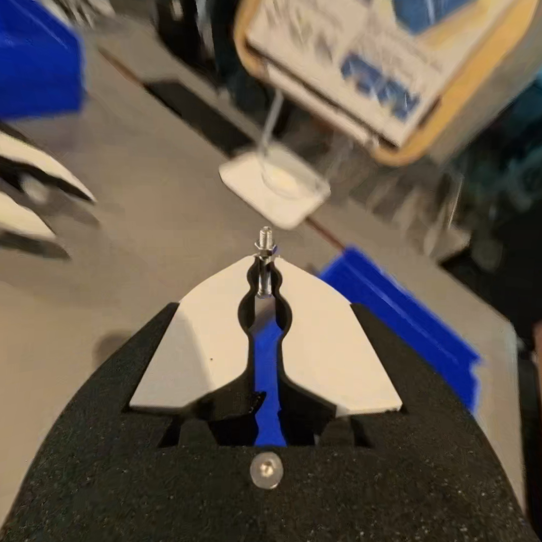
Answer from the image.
How long would a straight line from the spot at (x=501, y=235) to the spot at (x=378, y=104) be (millimeters)?
808 mm

Please report the distance between the lens and the spot at (x=439, y=355). I need it in millimeters.
352 mm

How distant is the spot at (x=51, y=206) from the spot at (x=439, y=355) (millimeters)?
526 mm

